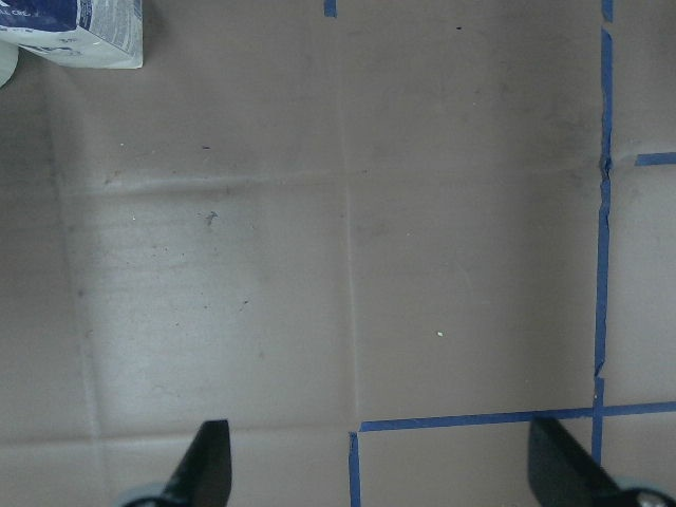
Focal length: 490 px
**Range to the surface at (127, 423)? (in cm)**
46.5 cm.

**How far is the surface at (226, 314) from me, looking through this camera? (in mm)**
451 mm.

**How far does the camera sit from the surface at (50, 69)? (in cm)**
41.6 cm.

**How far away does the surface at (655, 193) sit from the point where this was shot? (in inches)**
17.4 in.

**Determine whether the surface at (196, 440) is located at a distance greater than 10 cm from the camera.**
Yes.

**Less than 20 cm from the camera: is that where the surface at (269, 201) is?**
No.

